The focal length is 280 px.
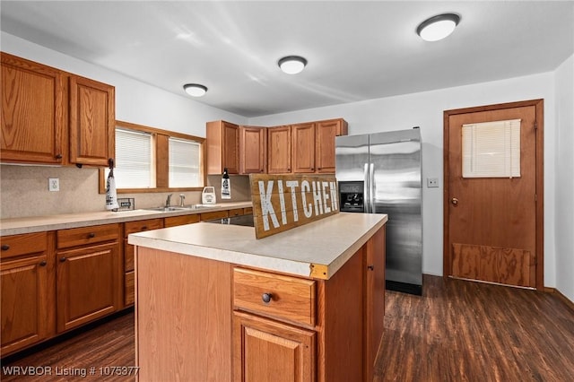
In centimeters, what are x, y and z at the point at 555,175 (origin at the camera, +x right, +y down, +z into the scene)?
(290, -17, 300)

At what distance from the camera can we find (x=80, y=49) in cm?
246

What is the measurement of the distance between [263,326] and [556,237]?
3.65 meters

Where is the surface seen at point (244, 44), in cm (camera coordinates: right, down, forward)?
(-37, -127, 239)

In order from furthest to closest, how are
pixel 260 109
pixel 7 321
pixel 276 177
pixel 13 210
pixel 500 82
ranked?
pixel 260 109 > pixel 500 82 > pixel 13 210 > pixel 7 321 > pixel 276 177

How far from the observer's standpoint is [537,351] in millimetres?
1926

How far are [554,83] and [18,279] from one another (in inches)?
201

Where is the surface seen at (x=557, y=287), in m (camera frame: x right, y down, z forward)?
(2.88, 1.03, 2.95)

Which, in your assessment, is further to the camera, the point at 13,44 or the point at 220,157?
the point at 220,157

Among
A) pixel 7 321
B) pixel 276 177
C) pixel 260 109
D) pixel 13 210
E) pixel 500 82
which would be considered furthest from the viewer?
pixel 260 109

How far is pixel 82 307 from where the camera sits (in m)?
2.13

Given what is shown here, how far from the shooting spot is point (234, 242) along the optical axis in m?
1.10

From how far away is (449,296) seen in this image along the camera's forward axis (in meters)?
2.92

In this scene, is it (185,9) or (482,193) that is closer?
(185,9)

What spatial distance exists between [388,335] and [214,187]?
3088 mm

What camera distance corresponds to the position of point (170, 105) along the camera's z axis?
3598 millimetres

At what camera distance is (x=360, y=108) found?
4.02m

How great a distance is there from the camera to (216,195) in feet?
14.2

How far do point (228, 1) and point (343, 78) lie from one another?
169 cm

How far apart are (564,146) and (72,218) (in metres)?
4.63

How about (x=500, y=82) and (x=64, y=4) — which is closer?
(x=64, y=4)

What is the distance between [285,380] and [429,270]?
3.35m

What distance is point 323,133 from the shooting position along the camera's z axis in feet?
12.9
